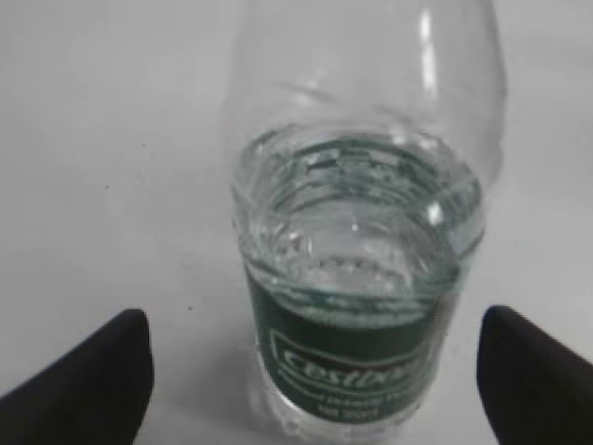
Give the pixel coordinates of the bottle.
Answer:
(359, 275)

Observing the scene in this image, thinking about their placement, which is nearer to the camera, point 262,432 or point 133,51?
point 262,432

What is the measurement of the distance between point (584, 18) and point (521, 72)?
9.4 cm

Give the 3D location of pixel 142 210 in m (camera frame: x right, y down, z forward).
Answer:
(-0.073, -0.006, 0.240)

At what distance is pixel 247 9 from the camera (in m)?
0.370

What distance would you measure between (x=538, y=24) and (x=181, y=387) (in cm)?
33.5

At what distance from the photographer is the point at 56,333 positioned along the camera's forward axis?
0.199 meters

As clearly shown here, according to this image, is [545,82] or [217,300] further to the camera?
[545,82]

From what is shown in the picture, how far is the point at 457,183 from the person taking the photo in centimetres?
24.5

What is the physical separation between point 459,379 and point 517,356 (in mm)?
96

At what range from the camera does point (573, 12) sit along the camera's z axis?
35.8 centimetres

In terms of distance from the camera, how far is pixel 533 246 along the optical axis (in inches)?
8.76

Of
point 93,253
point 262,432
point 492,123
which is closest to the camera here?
point 262,432

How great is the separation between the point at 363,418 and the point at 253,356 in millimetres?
58

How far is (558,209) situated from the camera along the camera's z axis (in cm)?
23.6

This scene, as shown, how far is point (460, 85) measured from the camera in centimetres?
30.2

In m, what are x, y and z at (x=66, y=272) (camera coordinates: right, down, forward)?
(-0.098, 0.021, 0.218)

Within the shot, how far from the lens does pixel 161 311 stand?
0.204 m
